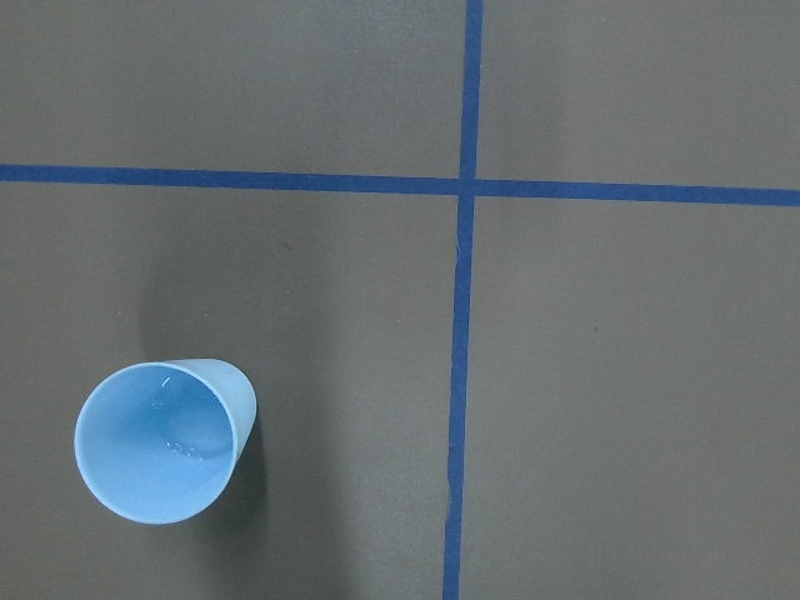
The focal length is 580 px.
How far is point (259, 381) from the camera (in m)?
0.352
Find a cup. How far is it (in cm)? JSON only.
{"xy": [163, 430], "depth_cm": 33.8}
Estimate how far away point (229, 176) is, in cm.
34.5
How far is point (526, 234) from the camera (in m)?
0.348
